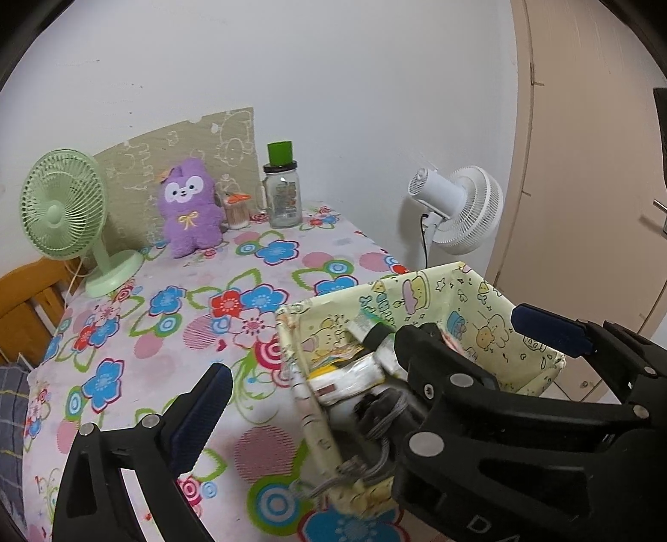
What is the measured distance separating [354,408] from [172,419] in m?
0.124

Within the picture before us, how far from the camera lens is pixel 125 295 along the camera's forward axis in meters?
0.393

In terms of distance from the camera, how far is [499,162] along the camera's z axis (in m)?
0.905

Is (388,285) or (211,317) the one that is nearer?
(388,285)

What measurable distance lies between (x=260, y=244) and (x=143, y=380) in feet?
1.111

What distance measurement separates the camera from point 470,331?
0.242 m

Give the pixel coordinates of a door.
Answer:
(591, 164)

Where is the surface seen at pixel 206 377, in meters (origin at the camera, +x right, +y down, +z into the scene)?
(-0.052, 0.042, 0.092)

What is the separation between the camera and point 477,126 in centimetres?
78.9

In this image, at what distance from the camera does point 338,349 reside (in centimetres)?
24.1

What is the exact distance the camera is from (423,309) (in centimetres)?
25.7

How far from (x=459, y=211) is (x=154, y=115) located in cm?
83.9

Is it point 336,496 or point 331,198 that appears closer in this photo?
point 336,496

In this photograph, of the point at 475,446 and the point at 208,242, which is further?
the point at 208,242

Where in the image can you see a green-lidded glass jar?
[285,194]

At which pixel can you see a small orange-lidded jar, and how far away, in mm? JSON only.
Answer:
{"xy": [238, 211], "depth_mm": 569}

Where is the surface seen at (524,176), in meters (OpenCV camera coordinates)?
(0.817, -0.428, 0.864)

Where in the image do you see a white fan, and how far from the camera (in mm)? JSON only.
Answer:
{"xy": [458, 207], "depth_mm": 684}

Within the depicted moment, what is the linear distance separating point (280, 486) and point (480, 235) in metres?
0.701

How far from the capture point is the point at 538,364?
0.162 meters

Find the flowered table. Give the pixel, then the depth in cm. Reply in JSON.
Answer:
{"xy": [248, 258], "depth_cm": 46.9}

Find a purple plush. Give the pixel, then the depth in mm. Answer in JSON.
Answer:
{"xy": [191, 207], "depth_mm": 480}

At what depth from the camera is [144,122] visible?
42.3 cm
